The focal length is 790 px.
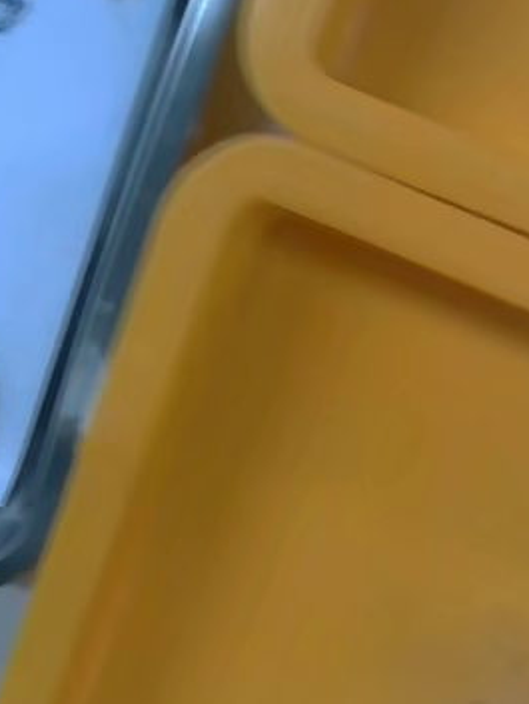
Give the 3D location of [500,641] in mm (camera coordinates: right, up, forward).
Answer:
(82, -101, 270)

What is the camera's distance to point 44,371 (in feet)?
0.882

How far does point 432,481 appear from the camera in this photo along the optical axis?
262 millimetres

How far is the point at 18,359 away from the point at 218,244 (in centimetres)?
11.2

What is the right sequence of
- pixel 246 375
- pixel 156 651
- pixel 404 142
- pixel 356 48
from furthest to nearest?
pixel 156 651 → pixel 246 375 → pixel 356 48 → pixel 404 142

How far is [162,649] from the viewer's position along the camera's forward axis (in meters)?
0.285

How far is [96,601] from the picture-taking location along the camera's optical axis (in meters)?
0.219

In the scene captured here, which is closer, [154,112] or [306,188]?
[306,188]

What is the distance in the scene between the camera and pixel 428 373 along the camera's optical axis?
0.839ft

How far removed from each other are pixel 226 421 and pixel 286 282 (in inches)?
2.02

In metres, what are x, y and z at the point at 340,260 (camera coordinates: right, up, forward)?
(0.024, 0.029, 0.252)

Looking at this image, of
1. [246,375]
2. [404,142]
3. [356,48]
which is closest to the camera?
[404,142]

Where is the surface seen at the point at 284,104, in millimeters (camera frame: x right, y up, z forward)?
(5, 56, 181)

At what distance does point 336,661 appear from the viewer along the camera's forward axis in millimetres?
278

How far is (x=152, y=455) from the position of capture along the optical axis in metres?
0.204

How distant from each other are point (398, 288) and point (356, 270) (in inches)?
0.57

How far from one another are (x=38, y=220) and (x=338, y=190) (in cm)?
11.8

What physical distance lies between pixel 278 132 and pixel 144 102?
0.141 ft

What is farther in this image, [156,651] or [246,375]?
[156,651]

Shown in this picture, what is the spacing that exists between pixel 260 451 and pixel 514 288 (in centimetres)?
11.3

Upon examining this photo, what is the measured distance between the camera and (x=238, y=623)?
280 mm

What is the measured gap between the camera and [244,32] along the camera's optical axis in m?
0.180
